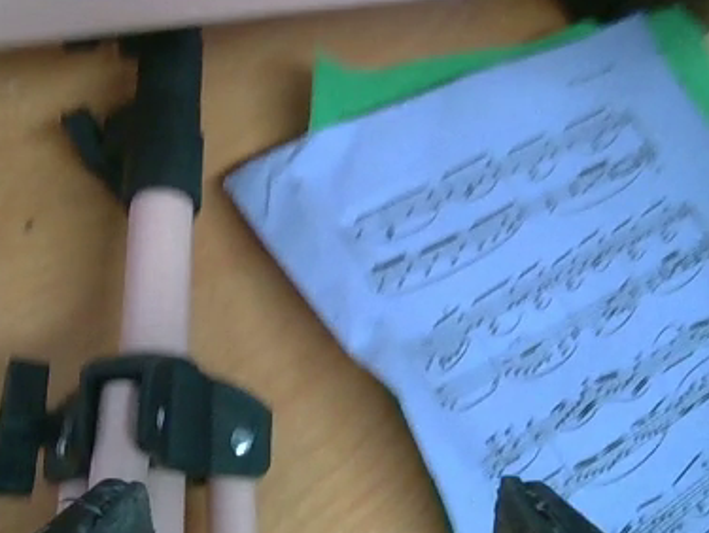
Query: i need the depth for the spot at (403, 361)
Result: 24.8 cm.
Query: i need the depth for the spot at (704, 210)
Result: 31.7 cm.
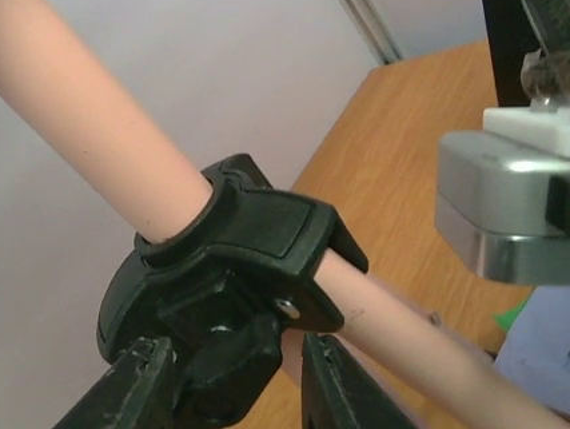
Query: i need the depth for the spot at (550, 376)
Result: 34.5 cm.
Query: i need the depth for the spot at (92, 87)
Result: 9.4 cm.
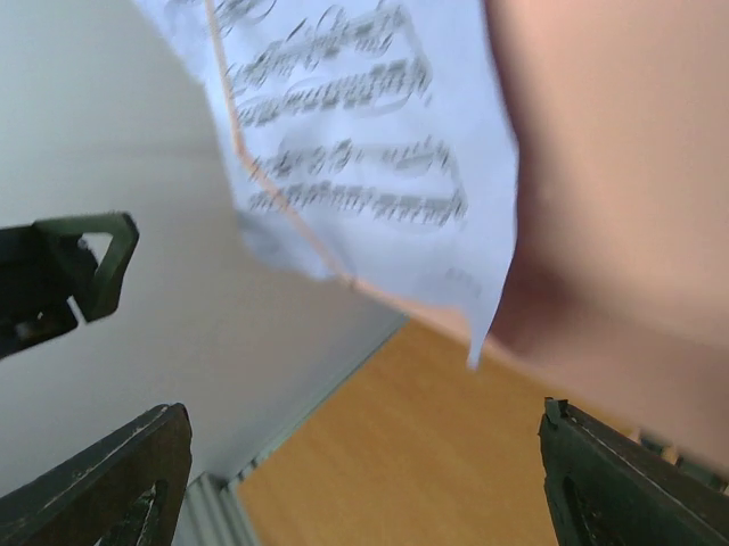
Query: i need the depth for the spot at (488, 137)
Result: 12.6 cm.
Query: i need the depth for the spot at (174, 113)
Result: 59.6 cm.
